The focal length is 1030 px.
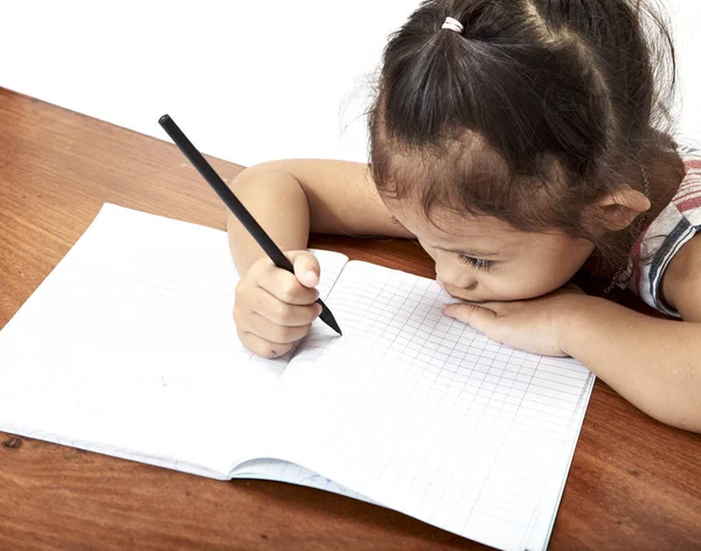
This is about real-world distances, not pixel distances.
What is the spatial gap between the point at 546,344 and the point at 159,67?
0.67m

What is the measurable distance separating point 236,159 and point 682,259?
0.50 meters

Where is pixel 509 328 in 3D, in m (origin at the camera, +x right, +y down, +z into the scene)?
(0.13, 0.04, 0.84)

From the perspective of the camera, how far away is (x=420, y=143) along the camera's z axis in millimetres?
732

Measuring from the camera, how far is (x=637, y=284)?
0.92 meters

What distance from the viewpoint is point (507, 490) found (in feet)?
2.31

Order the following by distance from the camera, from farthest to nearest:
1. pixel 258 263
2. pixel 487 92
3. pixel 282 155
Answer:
pixel 282 155, pixel 258 263, pixel 487 92

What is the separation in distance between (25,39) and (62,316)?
0.60m

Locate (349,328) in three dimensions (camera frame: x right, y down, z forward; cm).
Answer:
(0, 4, 83)

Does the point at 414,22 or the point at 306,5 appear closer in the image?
the point at 414,22

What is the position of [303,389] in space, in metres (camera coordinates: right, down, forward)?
(-0.04, 0.08, 0.76)

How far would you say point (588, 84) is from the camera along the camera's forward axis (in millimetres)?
718

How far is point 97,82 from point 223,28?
0.58 ft

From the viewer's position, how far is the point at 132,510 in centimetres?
69

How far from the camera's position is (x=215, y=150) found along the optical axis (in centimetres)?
115

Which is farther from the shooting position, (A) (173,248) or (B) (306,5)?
(B) (306,5)

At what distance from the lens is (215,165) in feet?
3.56

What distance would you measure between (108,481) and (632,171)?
0.46m

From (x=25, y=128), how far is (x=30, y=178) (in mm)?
99

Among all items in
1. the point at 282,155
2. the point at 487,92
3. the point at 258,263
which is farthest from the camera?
the point at 282,155

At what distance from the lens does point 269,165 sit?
1.00 metres

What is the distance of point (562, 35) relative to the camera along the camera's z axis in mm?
720

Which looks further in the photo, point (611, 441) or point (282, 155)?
point (282, 155)
